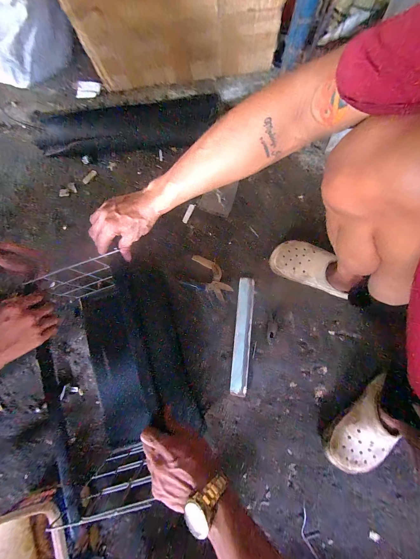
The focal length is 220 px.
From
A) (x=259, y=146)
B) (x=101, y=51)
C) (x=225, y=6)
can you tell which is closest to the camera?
(x=259, y=146)

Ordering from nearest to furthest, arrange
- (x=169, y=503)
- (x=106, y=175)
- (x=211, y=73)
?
(x=169, y=503) → (x=211, y=73) → (x=106, y=175)

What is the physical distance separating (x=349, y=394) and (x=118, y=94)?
1.017 m

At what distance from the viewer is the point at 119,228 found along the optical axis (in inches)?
14.50

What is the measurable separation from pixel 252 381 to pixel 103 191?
0.727 meters

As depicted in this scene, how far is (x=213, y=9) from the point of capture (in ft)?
1.566

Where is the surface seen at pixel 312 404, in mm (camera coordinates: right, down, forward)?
(246, 301, 522)

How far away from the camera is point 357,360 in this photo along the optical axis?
1.697ft

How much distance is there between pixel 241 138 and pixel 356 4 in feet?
2.033

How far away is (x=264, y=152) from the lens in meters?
0.286

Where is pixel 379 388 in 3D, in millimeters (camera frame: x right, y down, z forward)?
(373, 240, 478)

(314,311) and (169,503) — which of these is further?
(314,311)

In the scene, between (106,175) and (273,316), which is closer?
(273,316)

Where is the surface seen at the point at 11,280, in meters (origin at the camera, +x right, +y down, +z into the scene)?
(-0.394, 0.002, 0.432)

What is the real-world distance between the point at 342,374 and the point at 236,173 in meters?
0.513

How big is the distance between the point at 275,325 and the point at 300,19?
75.0 centimetres

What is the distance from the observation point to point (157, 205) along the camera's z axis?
36.1 centimetres

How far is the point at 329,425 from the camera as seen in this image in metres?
0.490

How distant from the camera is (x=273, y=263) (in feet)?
1.881

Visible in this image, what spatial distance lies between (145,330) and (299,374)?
16.69 inches

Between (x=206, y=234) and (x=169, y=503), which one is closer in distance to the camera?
(x=169, y=503)

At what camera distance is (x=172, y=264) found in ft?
2.011

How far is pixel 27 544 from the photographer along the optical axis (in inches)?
19.89
